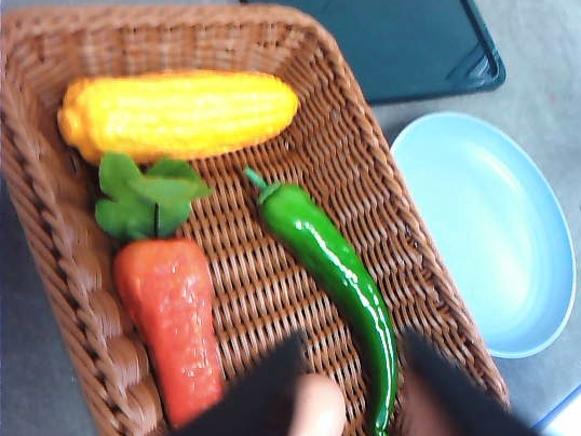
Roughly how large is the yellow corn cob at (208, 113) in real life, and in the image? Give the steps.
Physical size ≈ 13.3 cm
Endpoints: (58, 124), (298, 107)
Size in the image = √((298 − 58)² + (124 − 107)²) = 241 px
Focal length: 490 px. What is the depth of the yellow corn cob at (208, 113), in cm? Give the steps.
Depth = focal length × physical size / size in the image = 490 × 13.3 / 241 = 27.0 cm
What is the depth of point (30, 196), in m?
0.198
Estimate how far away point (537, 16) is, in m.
0.618
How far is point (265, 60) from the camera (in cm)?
32.2
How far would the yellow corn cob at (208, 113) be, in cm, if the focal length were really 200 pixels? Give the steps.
Depth = focal length × physical size / size in the image = 200 × 13.3 / 241 = 11.0 cm
